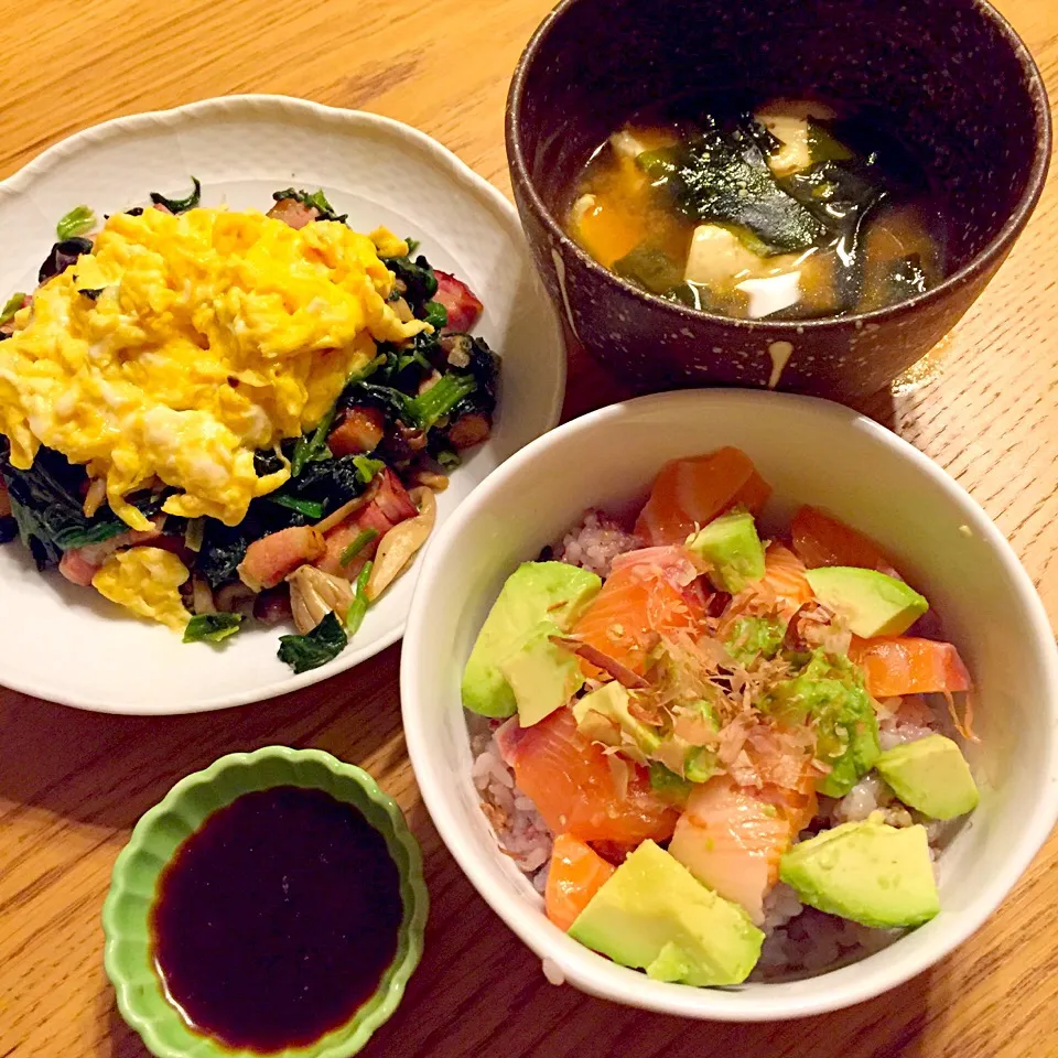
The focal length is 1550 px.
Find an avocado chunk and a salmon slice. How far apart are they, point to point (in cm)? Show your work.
Avocado chunk: at (669, 922), depth: about 31.3 cm
Salmon slice: at (583, 784), depth: about 33.3 cm
Offset across the image: about 3.0 cm
Depth offset = 33.3 - 31.3 = 2.0 cm
Distance = sqrt(offset across the image^2 + depth offset^2) = sqrt(3.0^2 + 2.0^2) = 3.6 cm
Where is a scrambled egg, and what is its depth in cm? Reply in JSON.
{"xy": [146, 584], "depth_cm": 42.2}
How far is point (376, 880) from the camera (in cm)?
37.9
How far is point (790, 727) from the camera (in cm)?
33.1
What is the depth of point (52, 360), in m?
0.428
